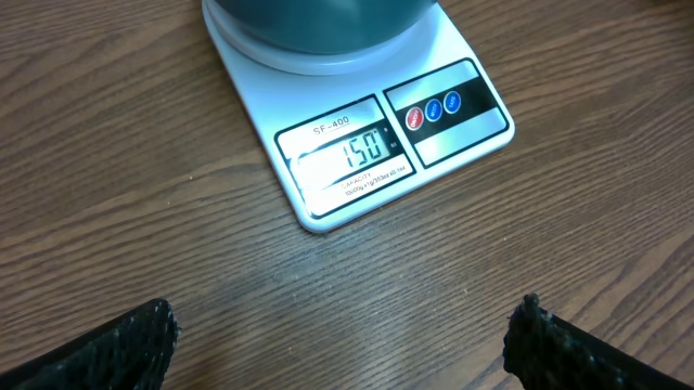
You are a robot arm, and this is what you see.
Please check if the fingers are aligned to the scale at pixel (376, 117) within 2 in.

yep

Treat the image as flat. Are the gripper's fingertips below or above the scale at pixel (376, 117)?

below

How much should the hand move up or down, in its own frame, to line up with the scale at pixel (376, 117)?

0.021 m up

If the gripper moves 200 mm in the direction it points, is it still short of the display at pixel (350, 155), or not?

nope

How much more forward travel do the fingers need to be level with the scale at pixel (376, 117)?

about 0.142 m

